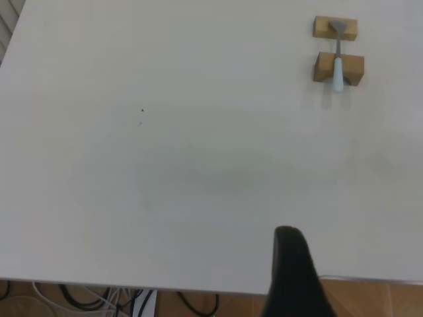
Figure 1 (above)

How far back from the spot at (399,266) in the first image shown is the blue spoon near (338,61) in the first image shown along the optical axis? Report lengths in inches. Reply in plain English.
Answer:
About 3.2 in further away.
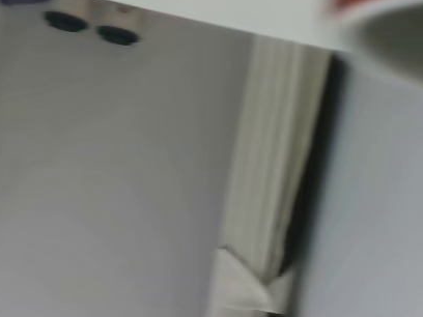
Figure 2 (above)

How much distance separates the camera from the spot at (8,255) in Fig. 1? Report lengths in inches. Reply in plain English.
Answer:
18.6 in, roughly.
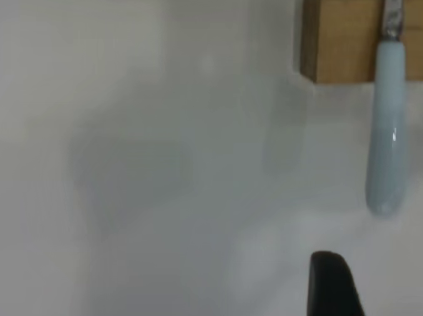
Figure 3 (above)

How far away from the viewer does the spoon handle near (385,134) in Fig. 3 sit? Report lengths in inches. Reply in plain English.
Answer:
About 7.0 in.
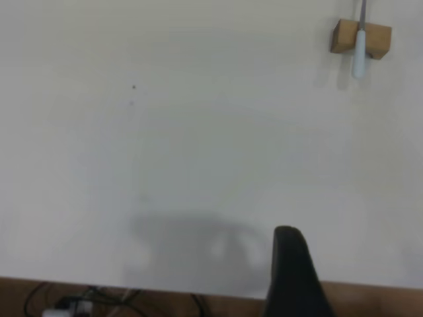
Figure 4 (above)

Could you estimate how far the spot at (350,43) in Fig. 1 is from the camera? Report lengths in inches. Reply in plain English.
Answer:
The spot at (350,43) in Fig. 1 sits about 23.9 in away.
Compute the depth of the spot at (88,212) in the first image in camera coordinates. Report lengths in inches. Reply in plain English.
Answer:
That's 19.5 in.
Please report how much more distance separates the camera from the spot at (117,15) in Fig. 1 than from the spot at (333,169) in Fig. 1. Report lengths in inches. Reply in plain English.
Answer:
Something like 4.5 in.
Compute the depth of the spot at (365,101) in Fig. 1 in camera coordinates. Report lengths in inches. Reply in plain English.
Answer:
22.2 in, roughly.
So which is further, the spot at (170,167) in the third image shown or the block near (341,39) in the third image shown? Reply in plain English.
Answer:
The spot at (170,167) in the third image shown is more distant.
